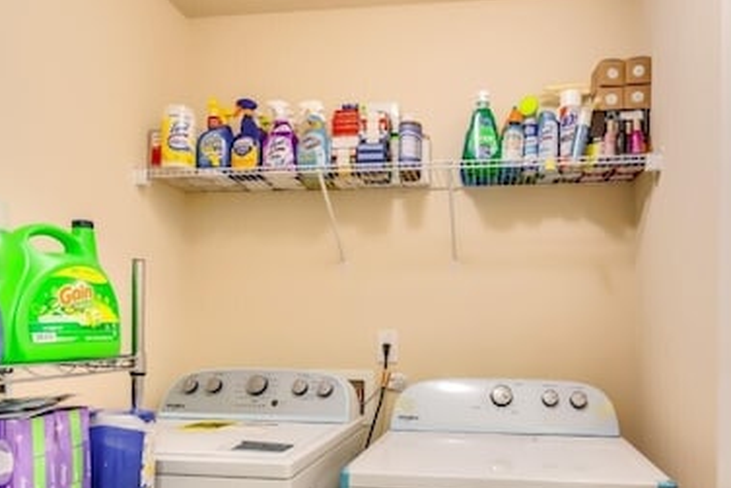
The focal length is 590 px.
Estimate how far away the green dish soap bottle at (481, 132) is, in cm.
196.8
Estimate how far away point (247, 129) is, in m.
2.00
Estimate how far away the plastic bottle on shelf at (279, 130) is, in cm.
197.8
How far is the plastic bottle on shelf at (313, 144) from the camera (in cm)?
197.9
